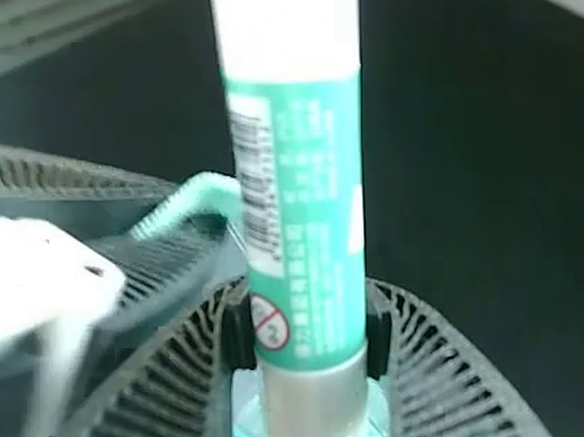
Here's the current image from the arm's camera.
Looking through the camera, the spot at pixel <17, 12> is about 58.5 cm away.
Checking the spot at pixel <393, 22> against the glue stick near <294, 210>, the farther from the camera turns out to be the spot at pixel <393, 22>.
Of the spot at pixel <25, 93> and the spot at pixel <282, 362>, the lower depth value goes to the spot at pixel <282, 362>.
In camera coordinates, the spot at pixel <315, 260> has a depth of 11.1 cm.
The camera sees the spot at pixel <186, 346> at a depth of 11.3 cm.
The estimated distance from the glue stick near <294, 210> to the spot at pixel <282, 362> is 3.2 cm.
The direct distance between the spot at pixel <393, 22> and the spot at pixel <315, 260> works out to 52.5 cm.
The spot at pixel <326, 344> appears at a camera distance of 11.8 cm.
